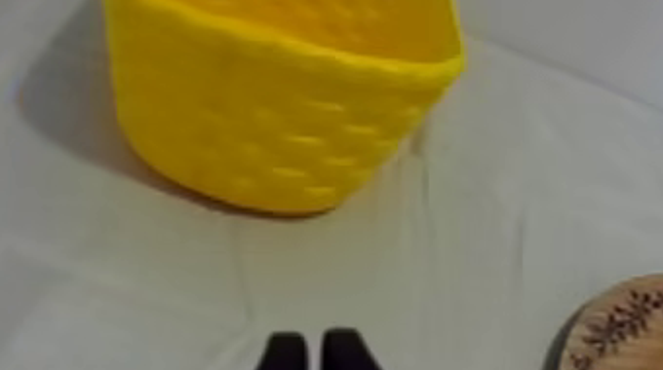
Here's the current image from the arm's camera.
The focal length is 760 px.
<question>The surface at x=543, y=185: how much farther than the surface at x=121, y=244?</question>
<answer>about 16.9 centimetres</answer>
<question>Is the surface at x=26, y=310 more remote from the camera than the surface at x=609, y=197? True or false?</question>
<answer>false</answer>
<question>Is the separation between the surface at x=638, y=359 and the camera under 20 centimetres? True or false?</question>
<answer>false</answer>
<question>Distance of the surface at x=22, y=20 from the lens?</question>
<answer>about 51.2 centimetres</answer>
